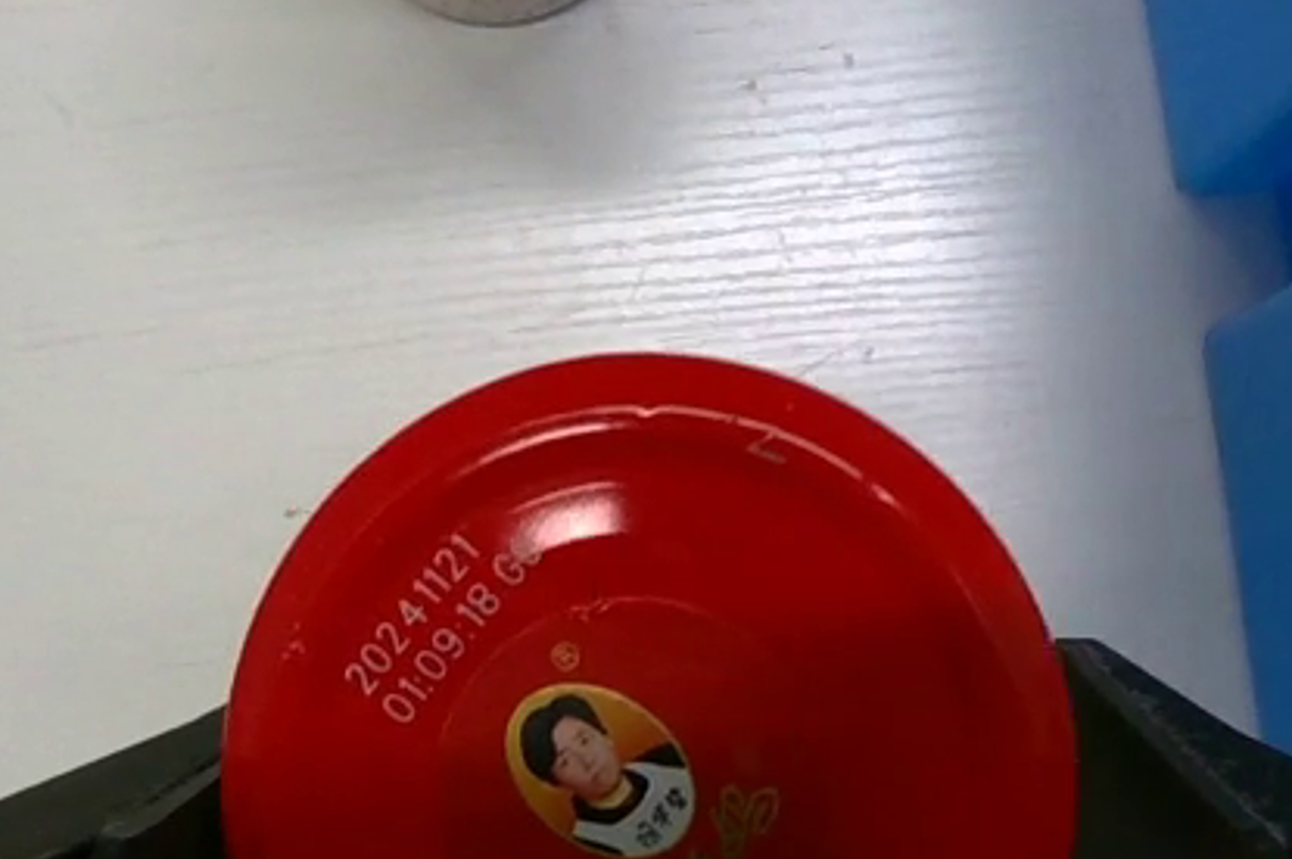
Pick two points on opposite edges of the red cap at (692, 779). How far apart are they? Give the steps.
Actual size: about 6.5 cm
Edge pixels: (225, 779), (1072, 779)
Size in the image = 1072 - 225 = 847 px
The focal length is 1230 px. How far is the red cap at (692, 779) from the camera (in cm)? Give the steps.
Depth = focal length * actual size / size in the image = 1230 * 6.5 / 847 = 9.4 cm
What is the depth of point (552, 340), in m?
0.226
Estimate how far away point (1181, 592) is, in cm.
22.3
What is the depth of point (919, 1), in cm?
22.6
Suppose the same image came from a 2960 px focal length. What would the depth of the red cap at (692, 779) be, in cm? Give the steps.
Depth = focal length * actual size / size in the image = 2960 * 6.5 / 847 = 22.7 cm
